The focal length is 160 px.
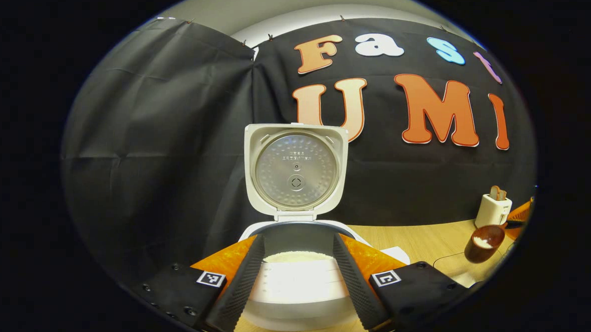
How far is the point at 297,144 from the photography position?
0.379 meters

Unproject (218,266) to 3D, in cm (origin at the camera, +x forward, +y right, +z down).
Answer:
(7.8, -5.2, 7.7)

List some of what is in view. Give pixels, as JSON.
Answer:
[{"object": "white rice cooker", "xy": [297, 290]}]

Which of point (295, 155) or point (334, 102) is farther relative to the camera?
point (334, 102)

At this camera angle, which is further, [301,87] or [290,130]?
[301,87]

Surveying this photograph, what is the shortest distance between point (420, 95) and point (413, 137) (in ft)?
0.650

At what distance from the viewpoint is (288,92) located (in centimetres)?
80.1

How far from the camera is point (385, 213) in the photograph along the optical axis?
0.580m

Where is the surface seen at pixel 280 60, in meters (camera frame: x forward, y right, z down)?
(0.823, -0.101, -0.780)

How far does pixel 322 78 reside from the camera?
0.651 meters

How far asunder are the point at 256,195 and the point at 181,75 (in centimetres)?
74.8

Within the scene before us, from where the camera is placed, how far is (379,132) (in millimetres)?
536

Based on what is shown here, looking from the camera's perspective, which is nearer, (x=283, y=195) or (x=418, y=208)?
(x=283, y=195)

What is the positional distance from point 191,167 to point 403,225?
0.980m

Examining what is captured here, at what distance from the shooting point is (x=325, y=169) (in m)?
0.395

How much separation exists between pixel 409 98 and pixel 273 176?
58.1 cm

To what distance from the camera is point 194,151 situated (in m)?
0.610

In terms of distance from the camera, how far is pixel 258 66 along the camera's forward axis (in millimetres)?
930
